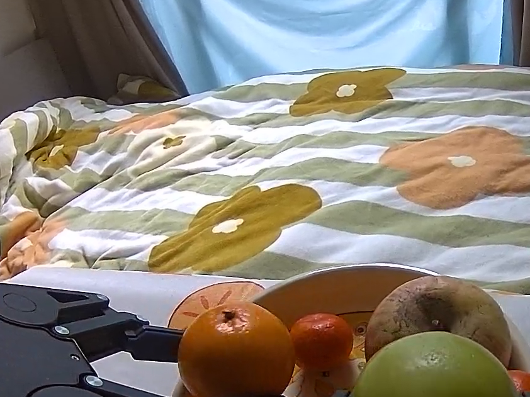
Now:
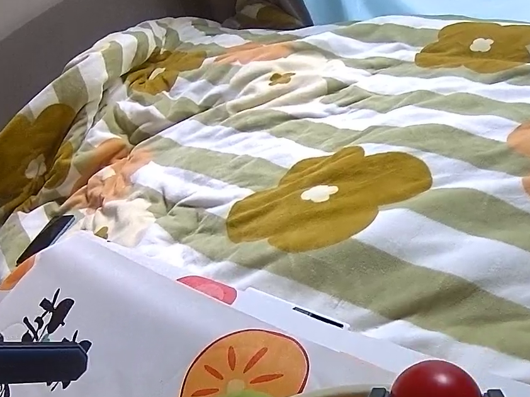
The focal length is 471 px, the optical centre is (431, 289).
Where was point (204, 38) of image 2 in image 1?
[94, 115]
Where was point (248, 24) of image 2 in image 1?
[131, 99]
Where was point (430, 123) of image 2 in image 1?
[313, 158]
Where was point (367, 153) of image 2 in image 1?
[263, 189]
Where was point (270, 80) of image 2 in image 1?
[164, 145]
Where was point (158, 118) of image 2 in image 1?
[65, 190]
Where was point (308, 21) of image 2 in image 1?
[184, 92]
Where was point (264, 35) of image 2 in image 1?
[149, 107]
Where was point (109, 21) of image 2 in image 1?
[6, 103]
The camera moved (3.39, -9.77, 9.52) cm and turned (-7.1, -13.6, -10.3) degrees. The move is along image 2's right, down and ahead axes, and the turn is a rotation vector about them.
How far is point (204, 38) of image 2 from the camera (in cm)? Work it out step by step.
Match in image 1: (94, 115)
Lens distortion: too large to triangulate
Estimated depth ≈ 116.2 cm
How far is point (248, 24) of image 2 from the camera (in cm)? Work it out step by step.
Match in image 1: (131, 99)
Lens distortion: too large to triangulate
Estimated depth ≈ 135.2 cm
